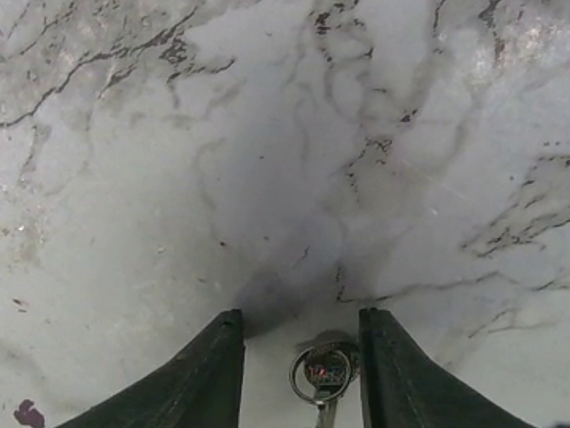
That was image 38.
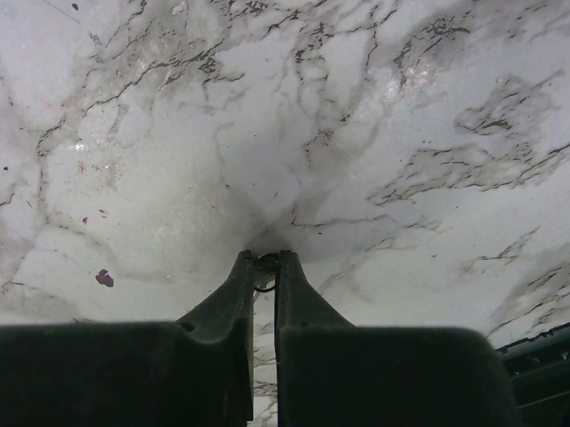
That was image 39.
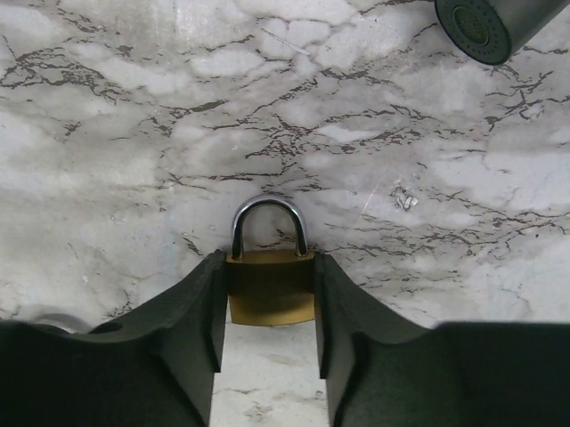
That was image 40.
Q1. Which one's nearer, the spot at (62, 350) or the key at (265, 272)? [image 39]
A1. the spot at (62, 350)

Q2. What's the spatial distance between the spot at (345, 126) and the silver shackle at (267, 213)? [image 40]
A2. about 4.6 centimeters

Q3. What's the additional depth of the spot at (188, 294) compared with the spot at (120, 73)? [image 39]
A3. about 4.6 centimeters

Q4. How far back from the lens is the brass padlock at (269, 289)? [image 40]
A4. about 13.9 centimeters

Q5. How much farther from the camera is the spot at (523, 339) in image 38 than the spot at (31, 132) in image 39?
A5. 2.6 centimeters

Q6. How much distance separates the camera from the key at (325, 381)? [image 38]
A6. about 15.7 centimeters

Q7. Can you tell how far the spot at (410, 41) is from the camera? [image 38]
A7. about 12.5 centimeters

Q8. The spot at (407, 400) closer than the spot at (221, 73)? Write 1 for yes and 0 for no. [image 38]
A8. 1

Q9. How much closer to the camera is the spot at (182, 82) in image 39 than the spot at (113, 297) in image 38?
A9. 3.4 centimeters

